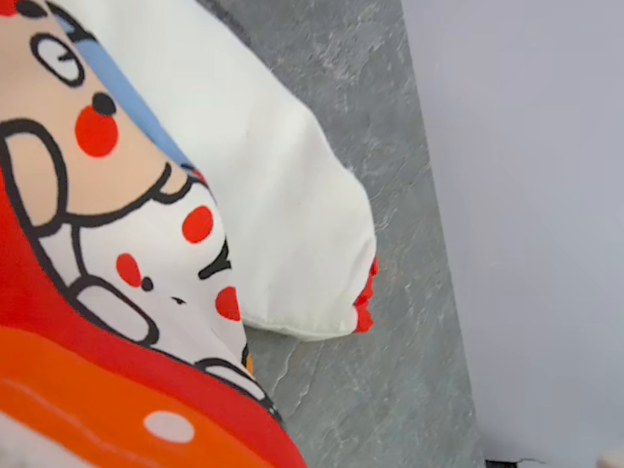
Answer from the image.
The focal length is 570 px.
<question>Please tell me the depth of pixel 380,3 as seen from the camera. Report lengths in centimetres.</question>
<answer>46.1 centimetres</answer>
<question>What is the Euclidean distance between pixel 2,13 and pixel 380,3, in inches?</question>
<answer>13.8 inches</answer>
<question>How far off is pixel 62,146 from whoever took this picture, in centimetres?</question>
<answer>15.6 centimetres</answer>
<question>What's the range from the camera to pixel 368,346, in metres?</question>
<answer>0.381 metres</answer>
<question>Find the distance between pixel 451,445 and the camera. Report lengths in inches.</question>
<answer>18.3 inches</answer>
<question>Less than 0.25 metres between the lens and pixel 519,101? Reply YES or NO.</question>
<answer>NO</answer>
